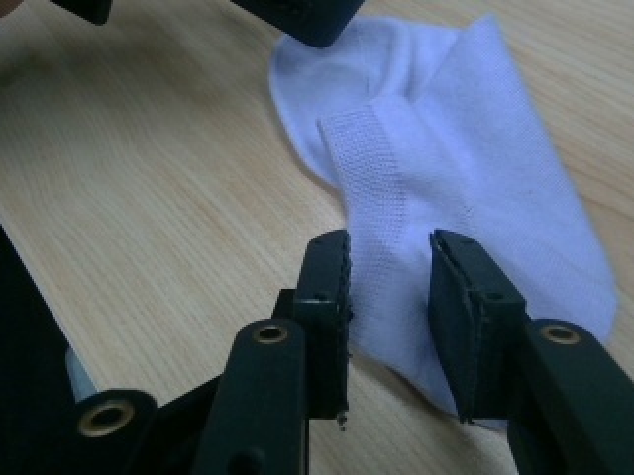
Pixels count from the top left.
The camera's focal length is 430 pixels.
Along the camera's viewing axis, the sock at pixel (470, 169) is 10.9 cm out.
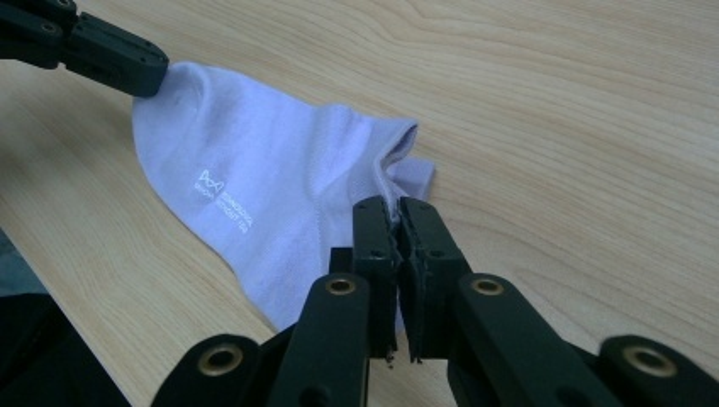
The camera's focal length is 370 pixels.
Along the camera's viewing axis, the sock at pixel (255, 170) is 18.0 cm out.
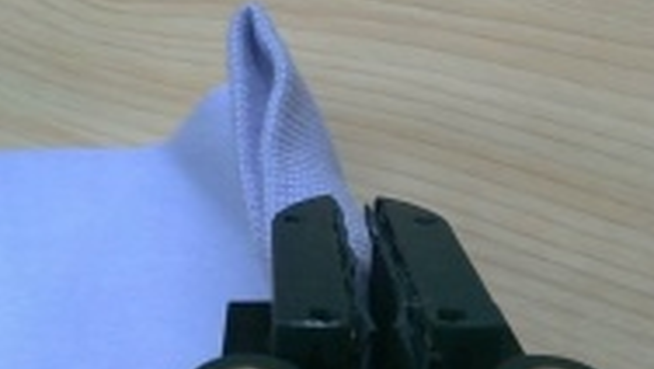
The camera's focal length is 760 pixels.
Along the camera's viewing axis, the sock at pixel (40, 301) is 15.9 cm out.
